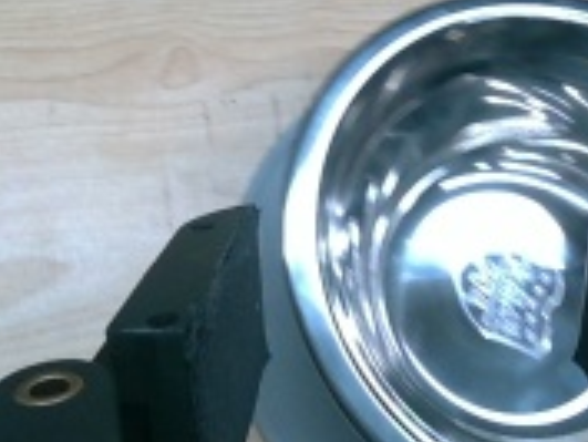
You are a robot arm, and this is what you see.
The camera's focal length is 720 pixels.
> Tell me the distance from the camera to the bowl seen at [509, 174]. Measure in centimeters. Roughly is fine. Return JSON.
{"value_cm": 21}
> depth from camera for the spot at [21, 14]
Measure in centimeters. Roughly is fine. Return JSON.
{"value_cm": 23}
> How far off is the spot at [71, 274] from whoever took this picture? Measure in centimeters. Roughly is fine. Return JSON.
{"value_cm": 20}
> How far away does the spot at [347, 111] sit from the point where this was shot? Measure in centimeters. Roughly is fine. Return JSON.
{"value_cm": 16}
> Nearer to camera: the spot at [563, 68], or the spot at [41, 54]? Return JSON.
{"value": "spot at [563, 68]"}
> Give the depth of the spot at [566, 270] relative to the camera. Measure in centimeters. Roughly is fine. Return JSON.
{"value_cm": 20}
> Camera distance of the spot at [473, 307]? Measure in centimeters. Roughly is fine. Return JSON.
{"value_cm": 20}
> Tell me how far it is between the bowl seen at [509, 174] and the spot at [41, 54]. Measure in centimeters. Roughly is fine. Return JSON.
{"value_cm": 14}
